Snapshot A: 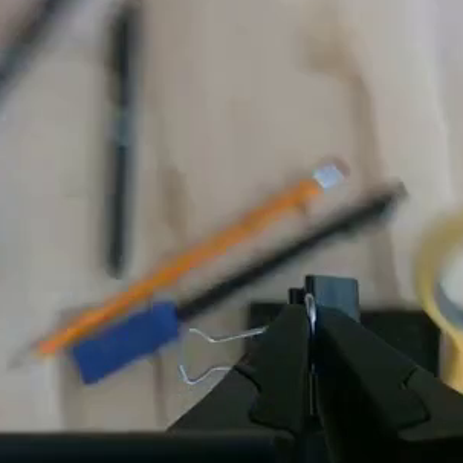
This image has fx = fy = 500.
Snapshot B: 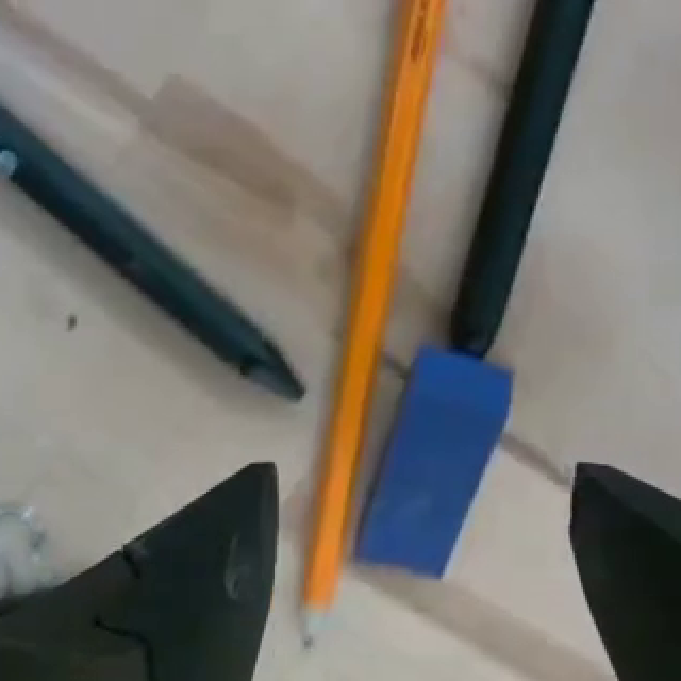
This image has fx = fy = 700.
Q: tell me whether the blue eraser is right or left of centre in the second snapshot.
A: right
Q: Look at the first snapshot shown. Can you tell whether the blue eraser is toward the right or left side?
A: left
